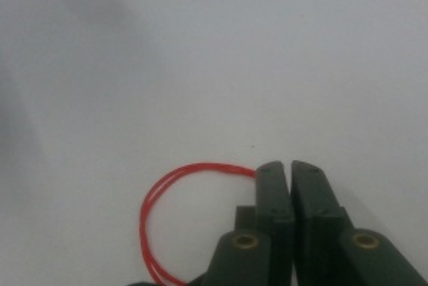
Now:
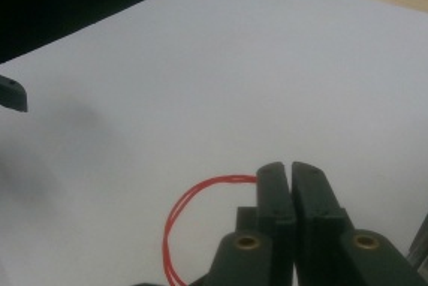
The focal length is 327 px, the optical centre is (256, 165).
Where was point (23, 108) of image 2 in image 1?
moved
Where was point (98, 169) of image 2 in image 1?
[111, 124]
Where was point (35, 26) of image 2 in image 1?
out of view
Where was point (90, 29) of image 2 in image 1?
out of view
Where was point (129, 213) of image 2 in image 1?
[163, 231]
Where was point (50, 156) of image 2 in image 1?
[32, 81]
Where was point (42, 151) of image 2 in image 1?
[21, 71]
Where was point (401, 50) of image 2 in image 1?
out of view
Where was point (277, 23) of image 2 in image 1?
out of view
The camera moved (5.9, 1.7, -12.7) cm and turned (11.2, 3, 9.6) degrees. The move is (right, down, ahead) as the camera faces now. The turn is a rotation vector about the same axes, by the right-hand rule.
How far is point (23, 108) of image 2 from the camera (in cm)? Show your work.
Same point in image 1: it moved, so can't triangulate
Estimated depth ≈ 24.4 cm
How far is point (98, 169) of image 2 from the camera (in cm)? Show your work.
Same point in image 1: (111, 124)
Lens distortion: small
Corrected for the turn = (111, 124) rotated by (-11.2, -3, -9.6) degrees = (90, 215)
Shift in y = 215 - 169 = 46 px
Pixels from centre = 215 - 165 = 50 px
Depth = (focal length * move down - pixels from centre * move ahead) / shift = (327 * 1.7 - 50 * (-12.7)) / 46 = (555.9 - (-635)) / 46 = 1190.9 / 46 = 25.9 cm
